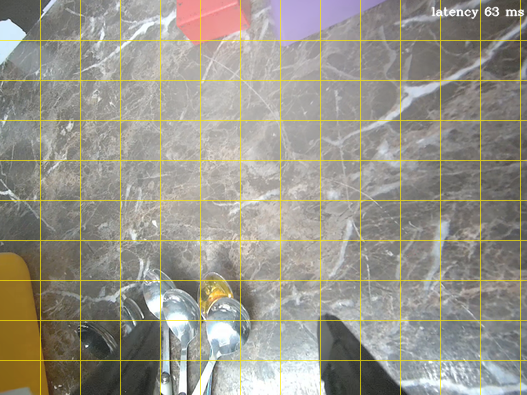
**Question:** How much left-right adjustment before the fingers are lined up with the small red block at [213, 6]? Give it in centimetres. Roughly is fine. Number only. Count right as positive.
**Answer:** -2

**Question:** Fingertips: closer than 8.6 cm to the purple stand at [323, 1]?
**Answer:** No

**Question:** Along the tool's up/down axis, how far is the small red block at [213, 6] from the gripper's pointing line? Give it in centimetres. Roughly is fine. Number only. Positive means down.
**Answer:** -13

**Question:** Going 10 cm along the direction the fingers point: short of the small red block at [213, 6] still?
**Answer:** Yes

